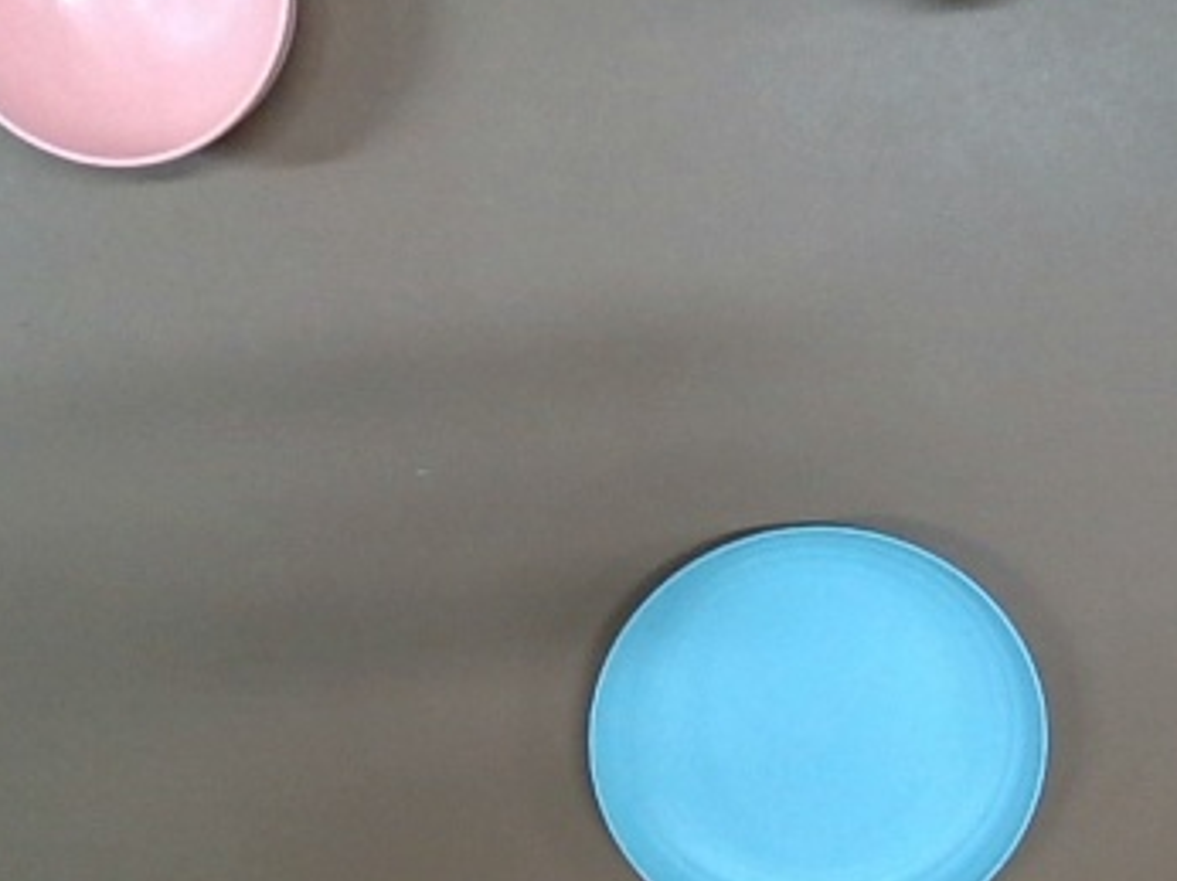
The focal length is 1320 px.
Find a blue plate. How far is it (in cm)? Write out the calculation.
Pixel: (821, 705)
Opposite edges: (590, 739), (1046, 739)
Size in the image = 1046 - 590 = 456 px
True size ≈ 20.0 cm
Distance = focal length * true size / size in the image = 1320 * 20.0 / 456 = 57.9 cm
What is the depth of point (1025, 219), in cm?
53.9
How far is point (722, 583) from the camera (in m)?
0.567
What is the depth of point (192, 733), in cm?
59.3
